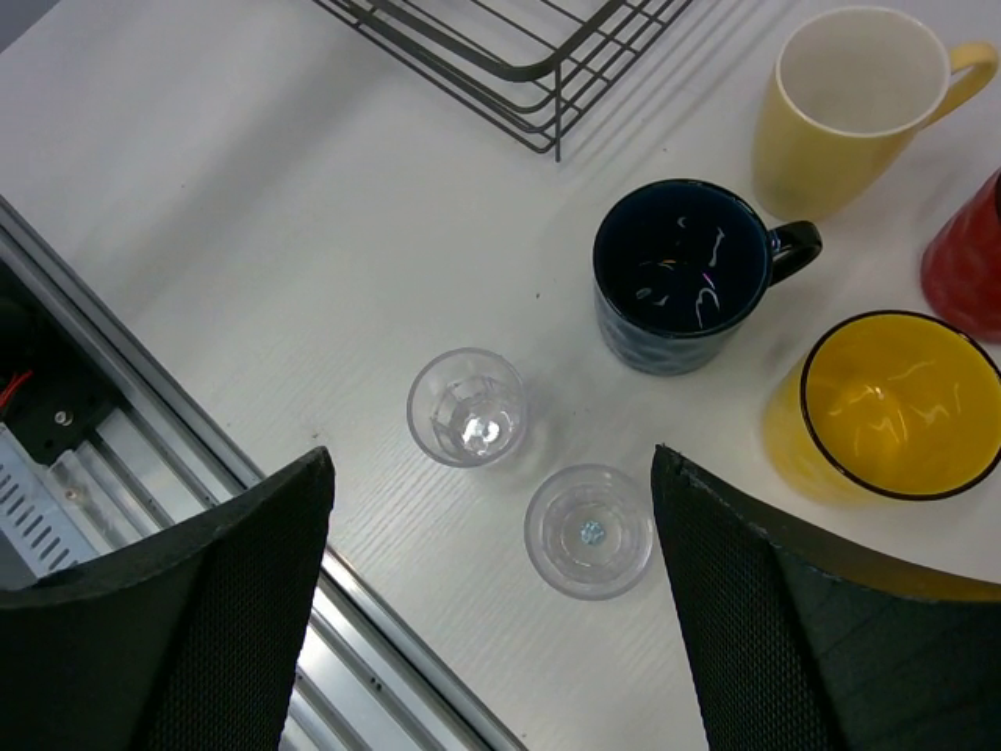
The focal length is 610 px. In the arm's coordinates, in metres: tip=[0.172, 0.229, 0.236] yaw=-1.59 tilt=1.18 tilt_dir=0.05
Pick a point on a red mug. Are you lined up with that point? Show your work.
Red mug: at (961, 265)
Spot straight below the gripper: (552, 528)
Error right in the picture ≈ 0.229 m
Error up in the picture ≈ 0.130 m
Picture right, in the arm's axes = (cos(yaw), sin(yaw)) = (cos(-1.59), sin(-1.59)) = (-0.019, -1.000)
Picture up, in the arm's axes = (-sin(yaw), cos(yaw)) = (1.000, -0.019)
Move = error right × picture right + error up × picture up = 0.229 × (-0.019, -1.000) + 0.130 × (1.000, -0.019) = (0.126, -0.231) m
New position = tip + move = (0.172, 0.229) + (0.126, -0.231) = (0.298, -0.002) m
Length of the move = √(0.126² + (-0.231)²) = 0.263 m
Lined up (within 0.02 m)? 0.263 ≥ 0.02, so no
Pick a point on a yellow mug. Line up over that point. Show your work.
Yellow mug: at (864, 74)
Spot straight below the gripper: (552, 528)
Error right in the picture ≈ 0.183 m
Error up in the picture ≈ 0.231 m
Picture right, in the arm's axes = (cos(yaw), sin(yaw)) = (cos(-1.59), sin(-1.59)) = (-0.019, -1.000)
Picture up, in the arm's axes = (-sin(yaw), cos(yaw)) = (1.000, -0.019)
Move = error right × picture right + error up × picture up = 0.183 × (-0.019, -1.000) + 0.231 × (1.000, -0.019) = (0.228, -0.187) m
New position = tip + move = (0.172, 0.229) + (0.228, -0.187) = (0.400, 0.042) m
Length of the move = √(0.228² + (-0.187)²) = 0.295 m
Already lined up (within 0.02 m)? 0.295 ≥ 0.02, so no
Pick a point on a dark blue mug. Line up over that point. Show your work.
Dark blue mug: at (685, 257)
Spot straight below the gripper: (552, 528)
Error right in the picture ≈ 0.086 m
Error up in the picture ≈ 0.152 m
Picture right, in the arm's axes = (cos(yaw), sin(yaw)) = (cos(-1.59), sin(-1.59)) = (-0.019, -1.000)
Picture up, in the arm's axes = (-sin(yaw), cos(yaw)) = (1.000, -0.019)
Move = error right × picture right + error up × picture up = 0.086 × (-0.019, -1.000) + 0.152 × (1.000, -0.019) = (0.150, -0.089) m
New position = tip + move = (0.172, 0.229) + (0.150, -0.089) = (0.322, 0.140) m
Length of the move = √(0.150² + (-0.089)²) = 0.174 m
Already lined up (within 0.02 m)? 0.174 ≥ 0.02, so no
